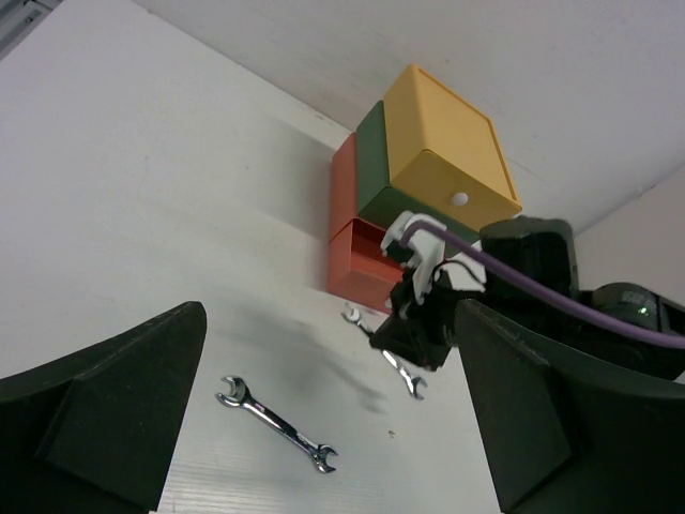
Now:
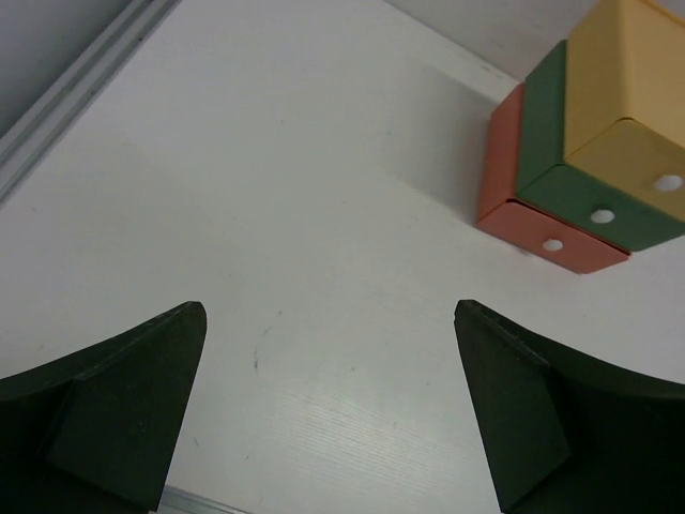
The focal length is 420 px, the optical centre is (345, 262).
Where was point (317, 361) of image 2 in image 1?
[206, 371]
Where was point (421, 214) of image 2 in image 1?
[283, 237]
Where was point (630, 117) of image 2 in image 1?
[429, 149]
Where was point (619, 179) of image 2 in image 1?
[429, 197]
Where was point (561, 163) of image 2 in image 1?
[388, 185]
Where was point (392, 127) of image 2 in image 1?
[249, 165]
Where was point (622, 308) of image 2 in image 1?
hidden
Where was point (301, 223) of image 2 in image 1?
[175, 248]
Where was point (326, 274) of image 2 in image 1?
[205, 293]
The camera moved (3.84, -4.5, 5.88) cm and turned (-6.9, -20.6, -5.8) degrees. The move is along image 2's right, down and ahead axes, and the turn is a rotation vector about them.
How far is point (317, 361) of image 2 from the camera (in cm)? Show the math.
In image 1: (206, 371)
Lens distortion: small
Without the rotation = (206, 371) rotated by (6.9, 20.6, 5.8) degrees = (356, 308)
Parallax in y = 308 - 361 = -53 px
Pixels from centre = 308 - 262 = 46 px
Depth = (focal length * move down - pixels from centre * move ahead) / parallax = (420 * (-4.5) - 46 * 5.88) / (-53) = (-1890 - 270.48) / (-53) = -2160.48 / (-53) = 40.8 cm
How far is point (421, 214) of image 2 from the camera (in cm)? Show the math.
In image 1: (283, 237)
Lens distortion: small
Without the rotation = (283, 237) rotated by (6.9, 20.6, 5.8) degrees = (442, 186)
Parallax in y = 186 - 214 = -28 px
Pixels from centre = 186 - 262 = -76 px
Depth = (focal length * move down - pixels from centre * move ahead) / parallax = (420 * (-4.5) - (-76) * 5.88) / (-28) = (-1890 - (-446.88)) / (-28) = -1443.12 / (-28) = 51.5 cm
